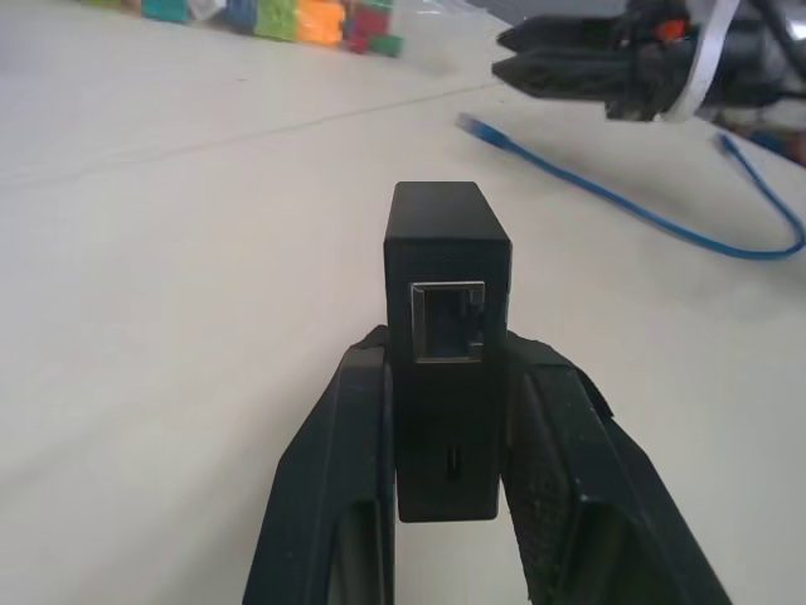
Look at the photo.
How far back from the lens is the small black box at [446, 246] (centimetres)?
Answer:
7.7 centimetres
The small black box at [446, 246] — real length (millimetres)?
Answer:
68 millimetres
